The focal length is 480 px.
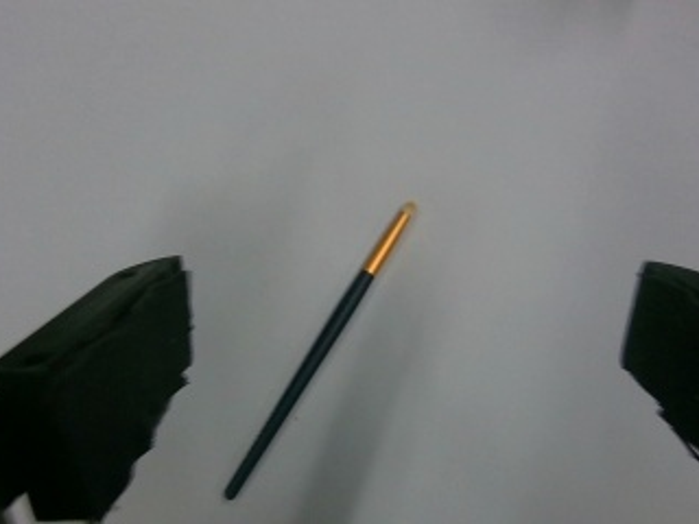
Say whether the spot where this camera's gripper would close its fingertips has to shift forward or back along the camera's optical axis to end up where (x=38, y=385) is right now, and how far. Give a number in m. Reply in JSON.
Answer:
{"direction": "back", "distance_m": 0.053}

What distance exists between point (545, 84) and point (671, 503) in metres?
0.21

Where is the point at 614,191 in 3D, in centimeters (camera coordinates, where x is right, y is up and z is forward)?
(13.8, 3.7, 24.1)

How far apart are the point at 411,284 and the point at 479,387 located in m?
0.06

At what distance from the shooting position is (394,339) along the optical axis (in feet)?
0.70

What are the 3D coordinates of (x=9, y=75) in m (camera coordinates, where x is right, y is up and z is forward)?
(-0.186, 0.102, 0.263)

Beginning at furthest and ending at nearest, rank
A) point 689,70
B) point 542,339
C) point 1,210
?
point 689,70
point 1,210
point 542,339

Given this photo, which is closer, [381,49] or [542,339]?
[542,339]

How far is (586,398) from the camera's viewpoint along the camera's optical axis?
206 millimetres

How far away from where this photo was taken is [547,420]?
20.3cm

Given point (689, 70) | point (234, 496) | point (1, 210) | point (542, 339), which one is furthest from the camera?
point (689, 70)

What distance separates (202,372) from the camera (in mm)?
209

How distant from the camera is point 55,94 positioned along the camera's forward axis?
0.26 m

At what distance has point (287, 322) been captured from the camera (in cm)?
21.7

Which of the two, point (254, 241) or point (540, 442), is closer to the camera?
point (540, 442)

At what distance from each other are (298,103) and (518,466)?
0.680ft

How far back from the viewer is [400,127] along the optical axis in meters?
0.25

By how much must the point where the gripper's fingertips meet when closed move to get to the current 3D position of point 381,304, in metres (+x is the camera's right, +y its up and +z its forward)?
(0.002, -0.012, 0.106)

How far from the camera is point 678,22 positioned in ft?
0.92

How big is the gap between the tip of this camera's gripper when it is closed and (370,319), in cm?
10.6

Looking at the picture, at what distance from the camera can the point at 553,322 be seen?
217mm

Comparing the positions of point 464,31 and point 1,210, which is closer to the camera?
point 1,210

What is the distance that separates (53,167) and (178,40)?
9.8cm

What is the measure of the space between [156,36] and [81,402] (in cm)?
26.7

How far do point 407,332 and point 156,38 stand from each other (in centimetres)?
21.8

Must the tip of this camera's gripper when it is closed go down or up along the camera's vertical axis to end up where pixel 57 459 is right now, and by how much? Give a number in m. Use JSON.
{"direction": "down", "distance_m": 0.018}

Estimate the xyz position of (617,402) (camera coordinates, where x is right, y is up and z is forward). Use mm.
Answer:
(118, -62, 205)
